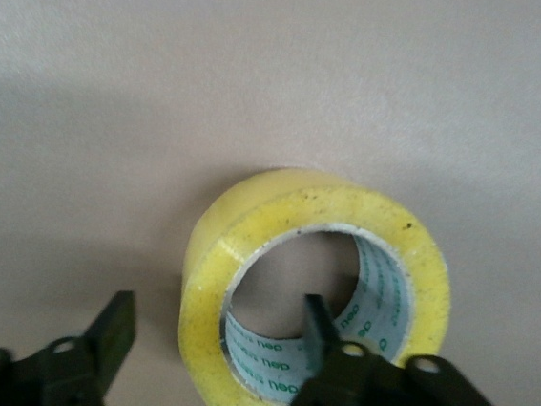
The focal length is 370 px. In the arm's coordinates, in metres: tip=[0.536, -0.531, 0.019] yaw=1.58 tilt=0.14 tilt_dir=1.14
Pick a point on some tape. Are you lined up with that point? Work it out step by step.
Tape: at (397, 310)
Spot straight below the gripper: (219, 320)
Gap right in the picture ~ 0.075 m
Gap up in the picture ~ 0.005 m
Picture right, in the arm's axes = (cos(yaw), sin(yaw)) = (cos(1.58), sin(1.58)) = (-0.009, 1.000)
Picture up, in the arm's axes = (-sin(yaw), cos(yaw)) = (-1.000, -0.009)
Move = gap right * picture right + gap up * picture up = 0.075 * (-0.009, 1.000) + 0.005 * (-1.000, -0.009) = (-0.006, 0.075) m
Goal = tip + move = (0.536, -0.531) + (-0.006, 0.075) = (0.530, -0.456) m
Distance to move = sqrt((-0.006)**2 + 0.075**2) = 0.075 m
Lined up (within 0.02 m)? 0.075 >= 0.02, so no
